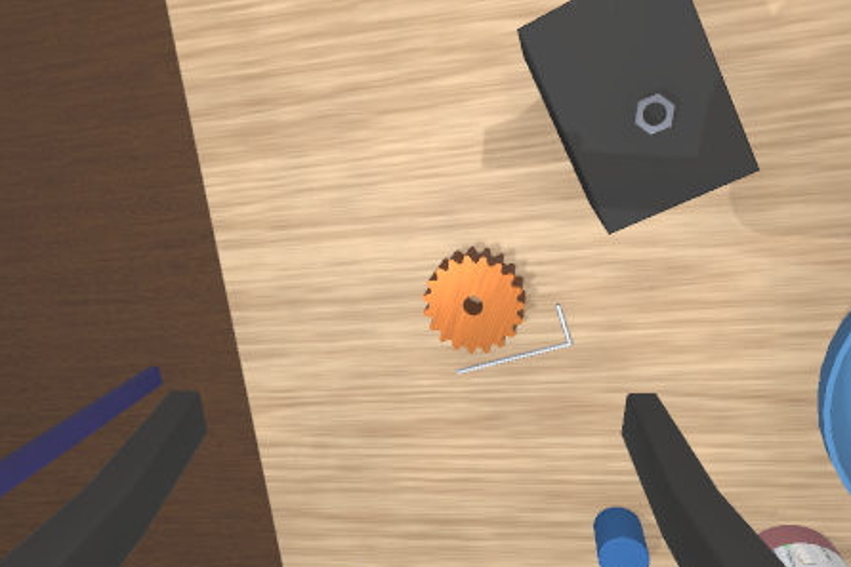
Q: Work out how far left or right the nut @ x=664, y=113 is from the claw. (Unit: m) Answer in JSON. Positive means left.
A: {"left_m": -0.087}
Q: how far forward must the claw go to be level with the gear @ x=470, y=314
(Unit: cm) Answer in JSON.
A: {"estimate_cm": 16.8}
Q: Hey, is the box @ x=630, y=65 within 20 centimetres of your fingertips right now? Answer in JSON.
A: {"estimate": true}
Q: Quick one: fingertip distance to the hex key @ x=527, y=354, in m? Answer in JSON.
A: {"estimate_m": 0.210}
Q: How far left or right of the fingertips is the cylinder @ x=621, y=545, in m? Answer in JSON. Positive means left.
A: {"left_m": -0.105}
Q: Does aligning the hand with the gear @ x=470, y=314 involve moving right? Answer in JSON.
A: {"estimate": true}
